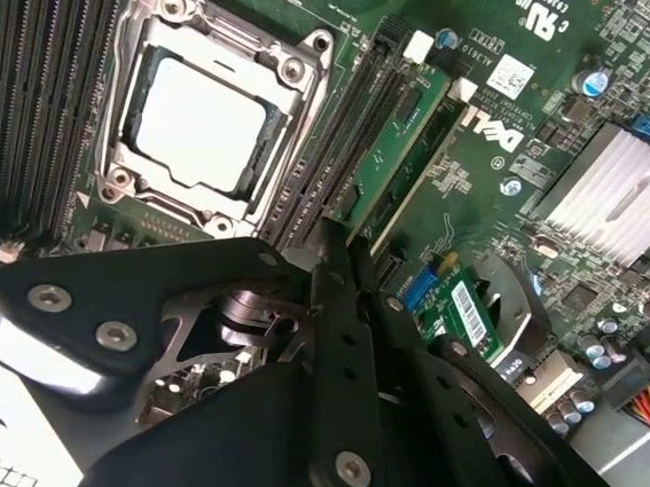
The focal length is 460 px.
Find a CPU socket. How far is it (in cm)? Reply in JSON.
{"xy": [217, 102], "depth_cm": 17.0}
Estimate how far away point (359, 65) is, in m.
0.17
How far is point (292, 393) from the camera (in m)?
0.09
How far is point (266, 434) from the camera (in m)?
0.07
